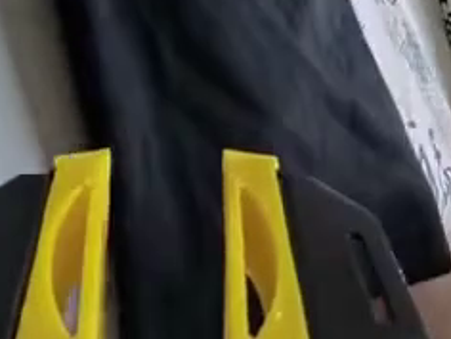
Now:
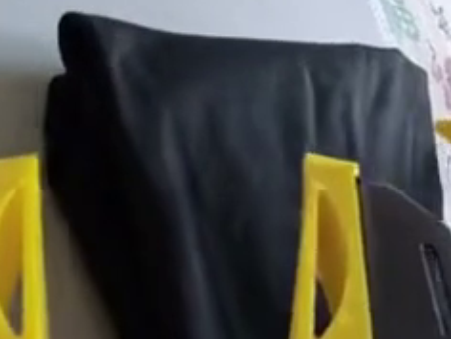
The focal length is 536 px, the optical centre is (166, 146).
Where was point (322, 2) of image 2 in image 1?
out of view
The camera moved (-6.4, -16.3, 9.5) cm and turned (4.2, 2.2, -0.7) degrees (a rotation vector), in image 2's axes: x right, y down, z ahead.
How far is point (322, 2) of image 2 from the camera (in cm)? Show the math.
Match in image 1: out of view, so can't triangulate
Depth: about 43.4 cm
